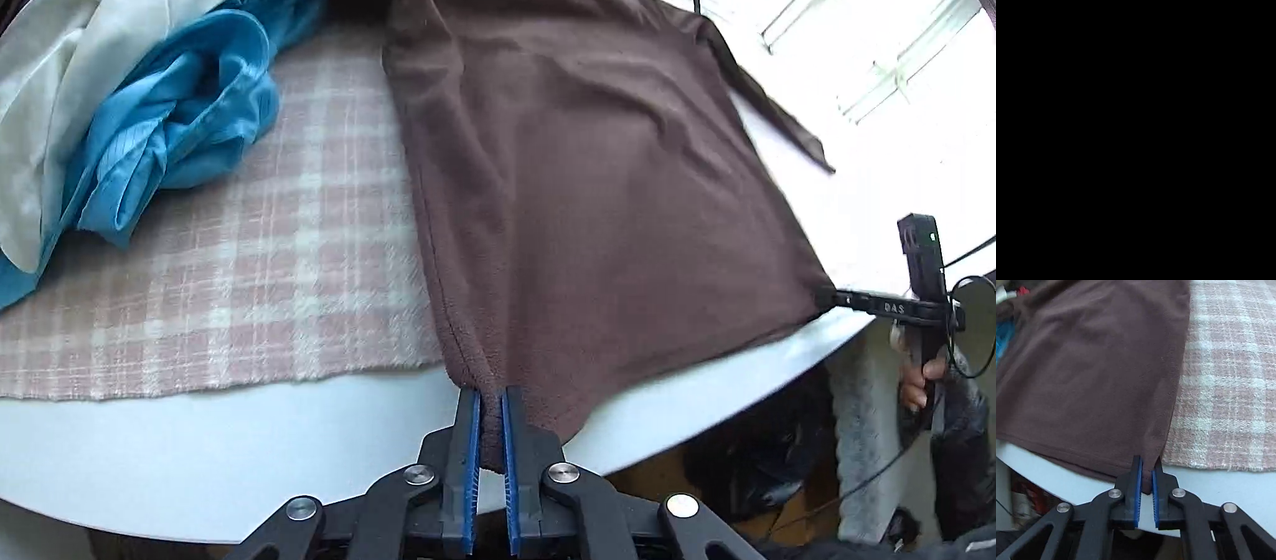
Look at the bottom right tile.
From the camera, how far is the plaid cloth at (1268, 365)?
About 10.1cm.
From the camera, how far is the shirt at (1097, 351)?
About 16.0cm.
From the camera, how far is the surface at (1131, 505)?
About 7.4cm.
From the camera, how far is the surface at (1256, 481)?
About 9.1cm.
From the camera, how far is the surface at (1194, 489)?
About 10.8cm.
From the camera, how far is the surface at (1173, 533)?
About 10.1cm.
